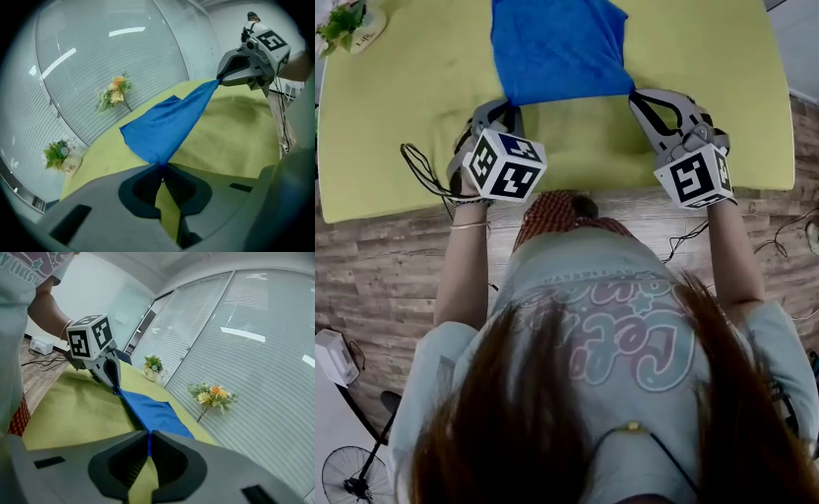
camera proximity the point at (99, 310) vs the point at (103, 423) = the point at (103, 423)
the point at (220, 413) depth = 0.430 m
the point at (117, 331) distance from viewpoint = 2.082 m
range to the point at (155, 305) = 2.081 m
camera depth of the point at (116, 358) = 0.262 m
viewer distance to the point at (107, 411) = 0.192 m
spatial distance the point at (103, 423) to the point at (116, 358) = 0.181 m
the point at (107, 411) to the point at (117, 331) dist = 2.397 m
